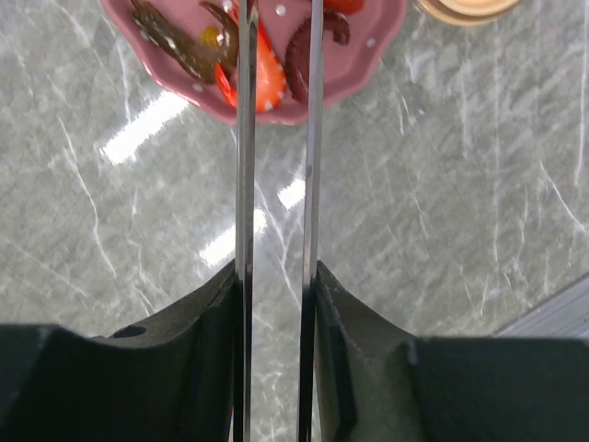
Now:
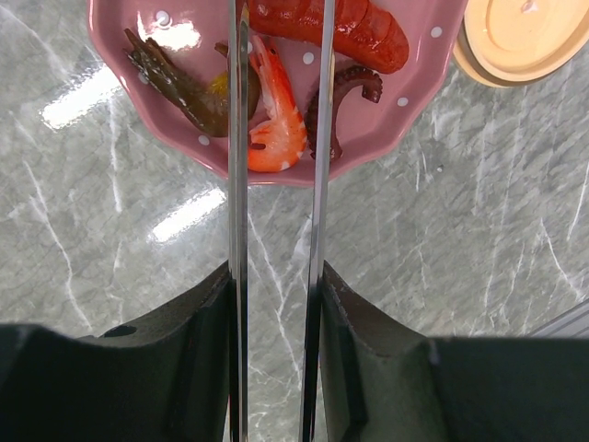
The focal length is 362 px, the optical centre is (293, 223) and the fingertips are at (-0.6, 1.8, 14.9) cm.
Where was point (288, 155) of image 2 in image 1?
[270, 95]
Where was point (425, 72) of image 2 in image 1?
[388, 12]
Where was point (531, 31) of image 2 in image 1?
out of view
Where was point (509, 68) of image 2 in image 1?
[472, 4]
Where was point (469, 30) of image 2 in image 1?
out of view
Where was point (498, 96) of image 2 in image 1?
[469, 35]
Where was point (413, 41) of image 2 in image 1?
out of view
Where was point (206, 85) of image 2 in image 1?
[195, 36]
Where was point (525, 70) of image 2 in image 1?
[488, 4]
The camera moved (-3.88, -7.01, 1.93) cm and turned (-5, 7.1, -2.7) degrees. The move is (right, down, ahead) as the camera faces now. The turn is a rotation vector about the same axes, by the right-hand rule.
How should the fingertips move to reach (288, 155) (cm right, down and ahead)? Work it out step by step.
Match in image 1: (270, 95)
Lens distortion: small
With the camera's turn undone = (270, 95) rotated by (5, -7.1, 2.7) degrees = (230, 54)
Parallax in y = 54 - 155 = -101 px
Pixels from centre = 54 - 223 = -169 px
Depth = (focal length * move down - pixels from centre * move ahead) / parallax = (362 * (-7.01) - (-169) * 1.93) / (-101) = (-2537.62 - (-326.17)) / (-101) = -2211.45 / (-101) = 21.9 cm
Right of the camera = (x - centre x) * depth / focal length = (288 - 293) * 21.9 / 362 = -0.3 cm
Down from the camera = (y - centre y) * depth / focal length = (155 - 223) * 21.9 / 362 = -4.1 cm
From the fingertips = (right, down, depth) - fingertips = (-0.3, -4.1, 21.9) - (-0.6, 1.8, 14.9) = (0.3, -5.9, 7.0) cm
If I closed now, would that point be between the fingertips? no
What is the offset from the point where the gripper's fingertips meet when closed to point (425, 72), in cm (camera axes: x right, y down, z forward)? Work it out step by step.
Match in image 1: (388, 12)
Lens distortion: small
With the camera's turn undone = (388, 12) rotated by (5, -7.1, 2.7) degrees = (356, -22)
Parallax in y = -22 - 72 = -94 px
Pixels from centre = -22 - 223 = -245 px
Depth = (focal length * move down - pixels from centre * move ahead) / parallax = (362 * (-7.01) - (-245) * 1.93) / (-94) = (-2537.62 - (-472.85)) / (-94) = -2064.77 / (-94) = 22.0 cm
Right of the camera = (x - centre x) * depth / focal length = (425 - 293) * 22.0 / 362 = 8.0 cm
Down from the camera = (y - centre y) * depth / focal length = (72 - 223) * 22.0 / 362 = -9.2 cm
From the fingertips = (right, down, depth) - fingertips = (8.0, -9.2, 22.0) - (-0.6, 1.8, 14.9) = (8.6, -11.0, 7.1) cm
If I closed now, would that point be between the fingertips? no
